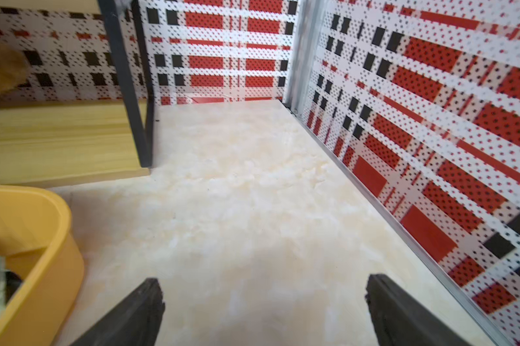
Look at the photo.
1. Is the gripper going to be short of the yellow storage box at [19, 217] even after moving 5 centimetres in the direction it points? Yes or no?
Yes.
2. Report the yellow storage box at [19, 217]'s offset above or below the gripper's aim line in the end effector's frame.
Down 3.0 centimetres.
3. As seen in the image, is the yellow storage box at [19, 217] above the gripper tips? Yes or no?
Yes.
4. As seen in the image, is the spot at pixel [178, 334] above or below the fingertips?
Below.
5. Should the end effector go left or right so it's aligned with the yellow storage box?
Left.
